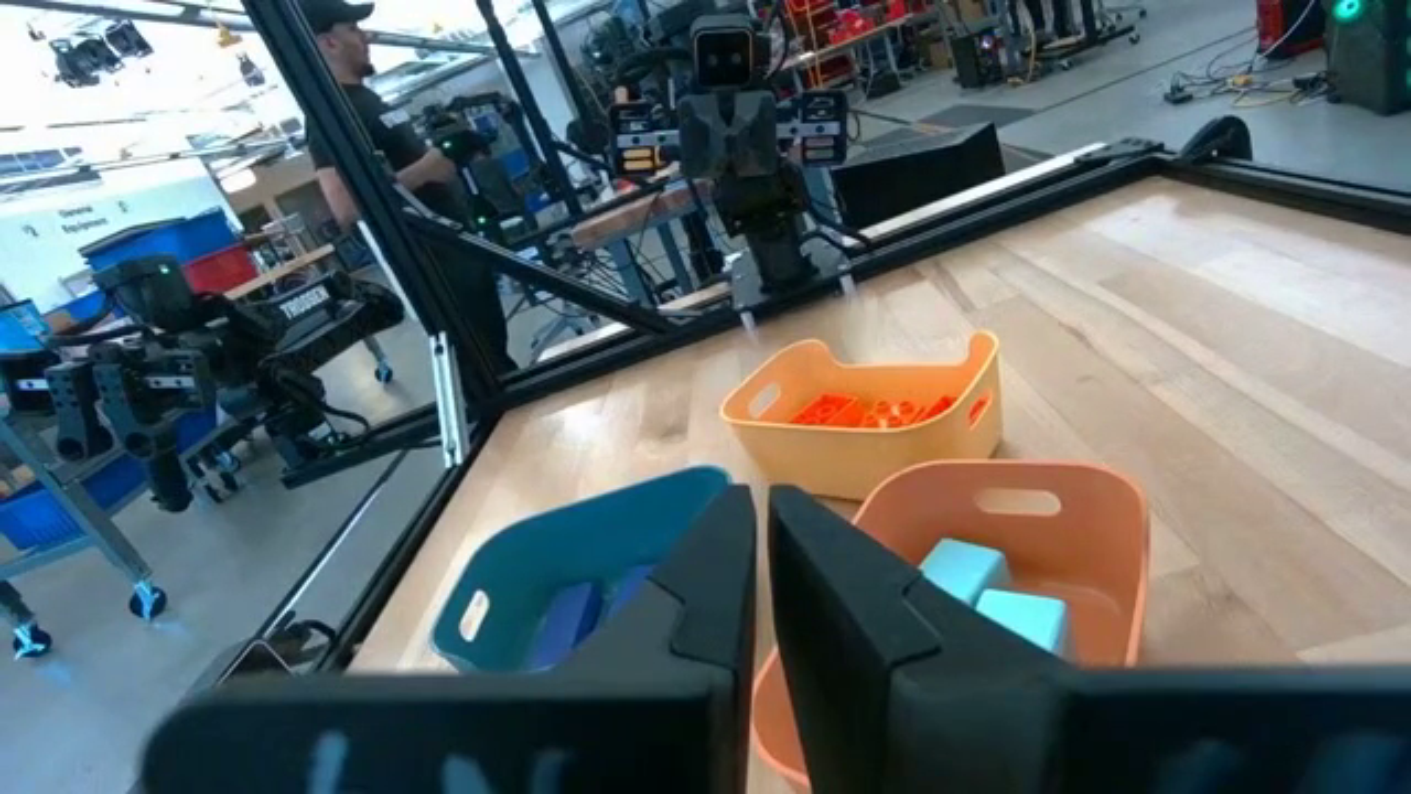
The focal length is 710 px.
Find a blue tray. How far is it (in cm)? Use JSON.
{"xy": [605, 537], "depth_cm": 40.3}
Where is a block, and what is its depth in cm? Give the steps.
Position in the image: (1046, 607)
Endpoints: (986, 591), (1068, 632)
Span in pixels = √((1068 - 986)² + (632 - 591)²) = 92 px
Actual span ≈ 3.1 cm
Depth = focal length · actual span / span in pixels = 710 · 3.1 / 92 = 23.9 cm
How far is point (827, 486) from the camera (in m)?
0.400
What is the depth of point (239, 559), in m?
3.079
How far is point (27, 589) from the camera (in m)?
3.598
